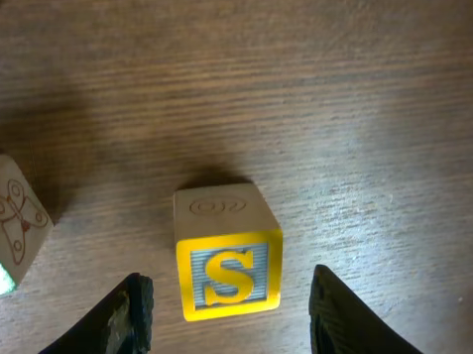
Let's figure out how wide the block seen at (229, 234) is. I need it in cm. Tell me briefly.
Probably around 3.0 cm.

